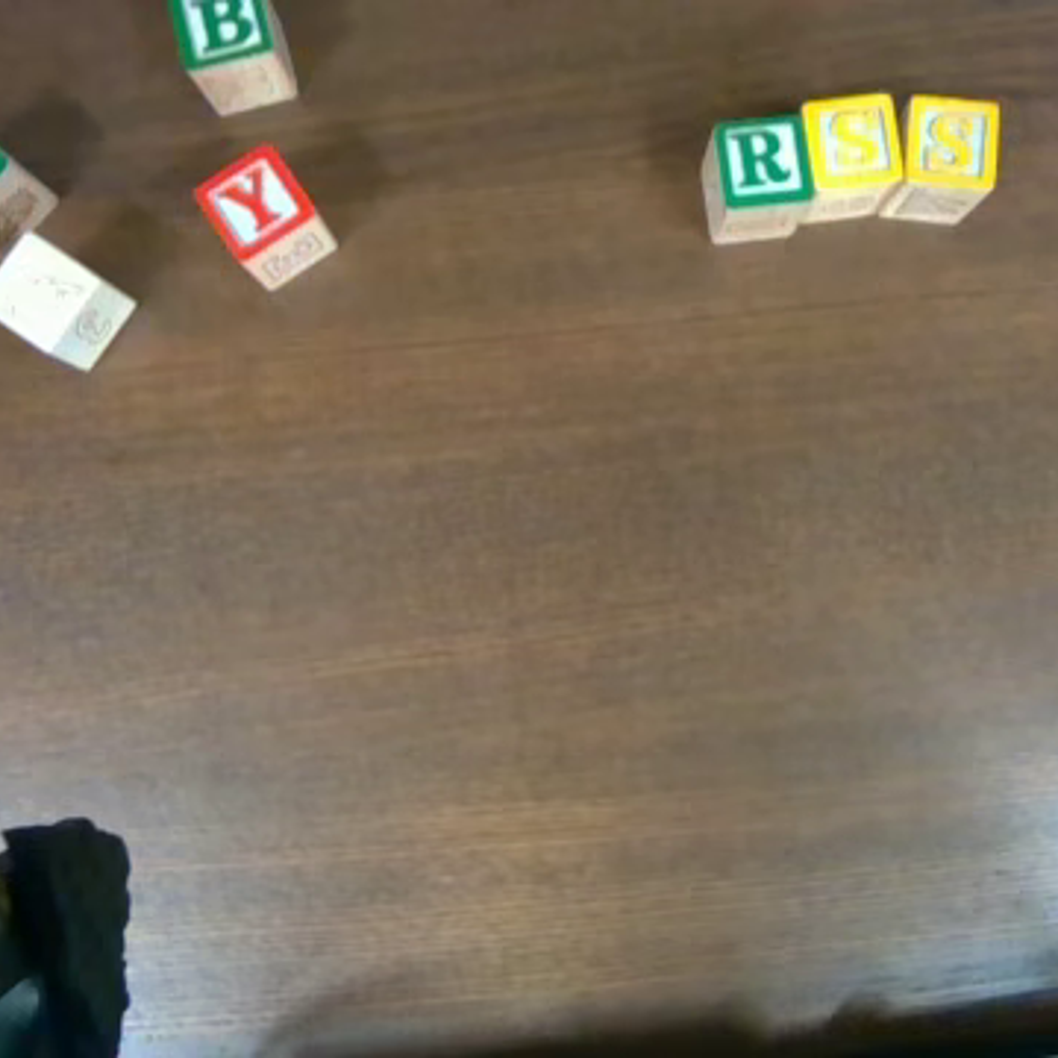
(1) gripper aperture needed for the red-edged cube at (x=254, y=201)?
Solution: I'd put it at 3.0 centimetres.
(2) How wide is the yellow-faced wooden cube at (x=953, y=127), for grasping purposes?
Solution: 3.0 centimetres
